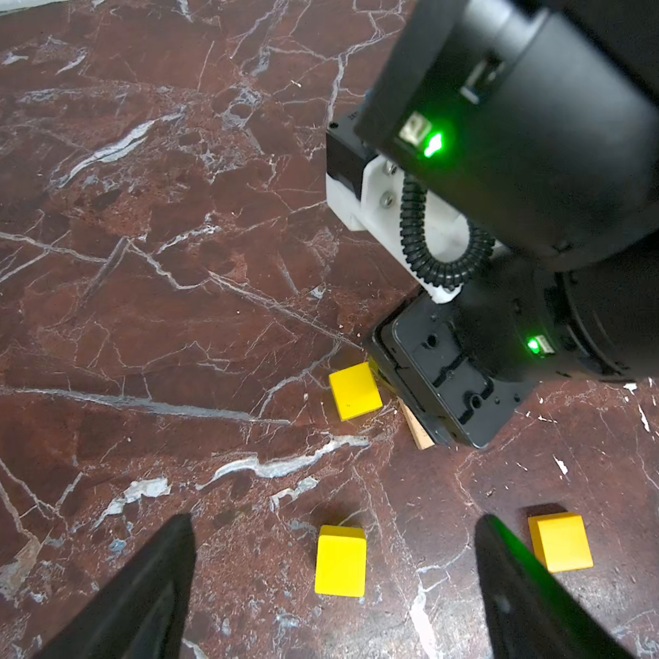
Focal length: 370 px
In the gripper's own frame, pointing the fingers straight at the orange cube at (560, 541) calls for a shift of 15 centimetres right and 14 centimetres down.
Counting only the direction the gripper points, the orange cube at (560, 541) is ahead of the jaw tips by 10 centimetres.
